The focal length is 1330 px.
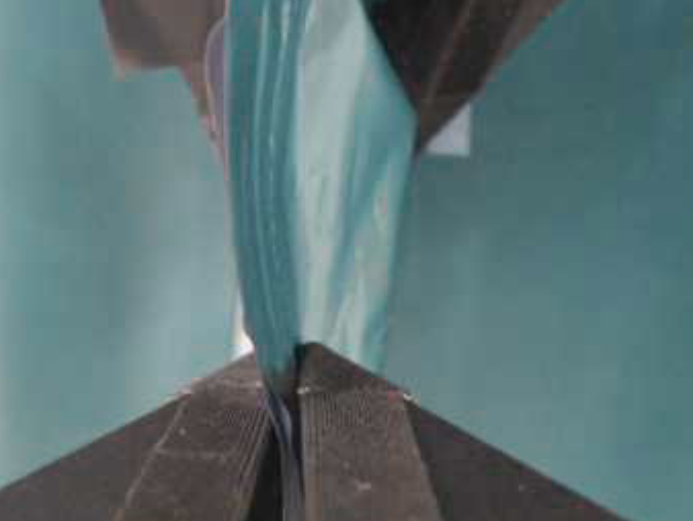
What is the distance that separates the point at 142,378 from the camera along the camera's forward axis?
31.6 centimetres

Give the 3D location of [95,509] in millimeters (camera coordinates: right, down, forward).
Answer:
(-18, 18, 96)

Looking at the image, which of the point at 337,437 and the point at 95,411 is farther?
the point at 95,411

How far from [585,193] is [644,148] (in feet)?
0.055

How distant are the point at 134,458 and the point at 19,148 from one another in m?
0.199

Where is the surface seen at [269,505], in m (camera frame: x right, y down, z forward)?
(-0.007, 0.023, 0.121)

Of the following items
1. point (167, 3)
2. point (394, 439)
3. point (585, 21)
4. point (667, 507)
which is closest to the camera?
point (394, 439)

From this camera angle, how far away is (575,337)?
1.064 ft

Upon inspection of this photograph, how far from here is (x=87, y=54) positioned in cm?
29.0

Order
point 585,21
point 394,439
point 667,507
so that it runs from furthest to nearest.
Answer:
point 667,507
point 585,21
point 394,439

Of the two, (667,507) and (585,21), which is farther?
(667,507)

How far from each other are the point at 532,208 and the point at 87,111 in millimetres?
104

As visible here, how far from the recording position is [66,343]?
31.1 cm

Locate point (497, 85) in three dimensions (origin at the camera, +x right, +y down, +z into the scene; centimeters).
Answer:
(3.4, -3.9, 30.2)

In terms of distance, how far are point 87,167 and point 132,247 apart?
0.069ft

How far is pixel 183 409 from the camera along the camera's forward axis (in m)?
0.123

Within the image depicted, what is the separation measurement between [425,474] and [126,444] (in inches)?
1.03

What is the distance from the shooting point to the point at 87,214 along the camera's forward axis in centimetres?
30.2

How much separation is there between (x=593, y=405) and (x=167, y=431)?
230 millimetres

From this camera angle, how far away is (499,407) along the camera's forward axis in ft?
1.077

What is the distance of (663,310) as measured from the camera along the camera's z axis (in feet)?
1.065

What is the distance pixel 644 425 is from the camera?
0.334 meters
